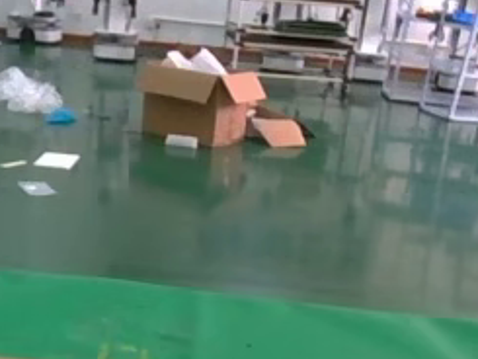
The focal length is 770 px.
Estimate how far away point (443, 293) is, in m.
2.91
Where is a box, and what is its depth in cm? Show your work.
Position in the image: (201, 106)
Edge pixels: (145, 100), (245, 111)
Span in the image = √((245 − 145)² + (111 − 100)²) = 101 px
Physical span ≈ 55.5 cm
Distance = focal length × physical span ÷ span in the image = 770 × 55.5 ÷ 101 = 423.1 cm
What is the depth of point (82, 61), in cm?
618.5
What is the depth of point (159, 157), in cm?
407.6
